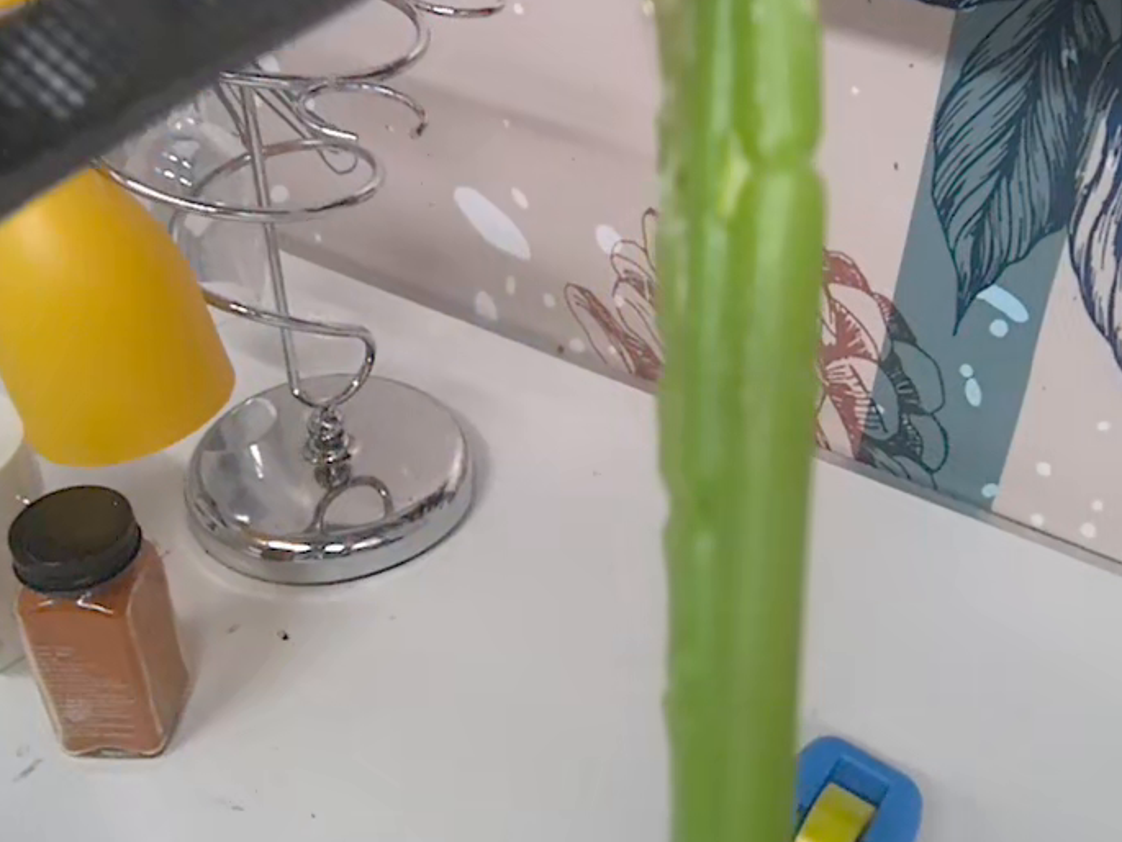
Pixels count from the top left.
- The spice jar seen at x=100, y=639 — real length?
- 108 mm
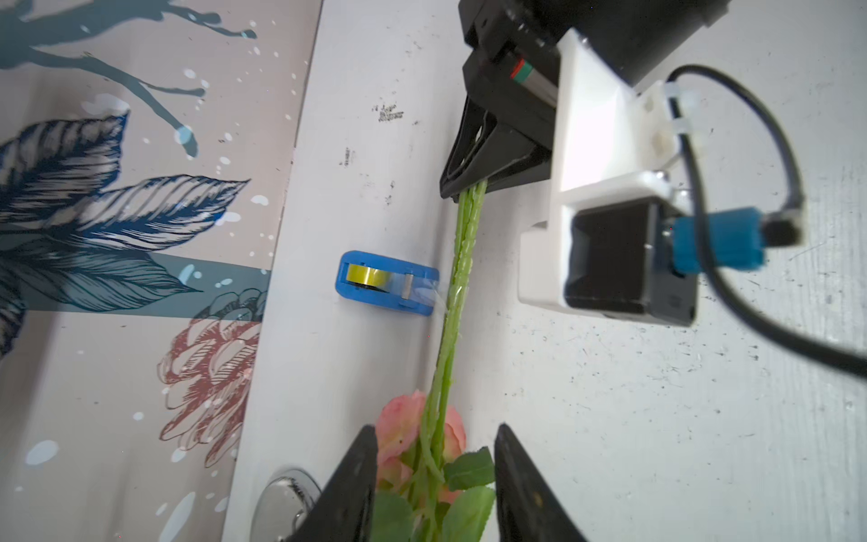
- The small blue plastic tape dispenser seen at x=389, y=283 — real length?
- 122 mm
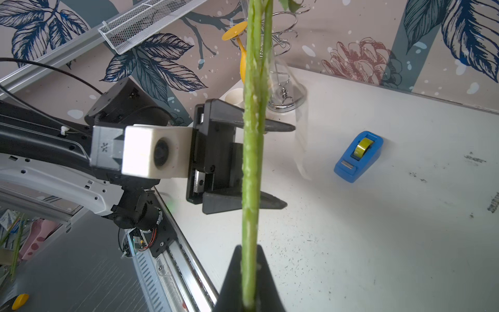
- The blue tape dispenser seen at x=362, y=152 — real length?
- 124 mm
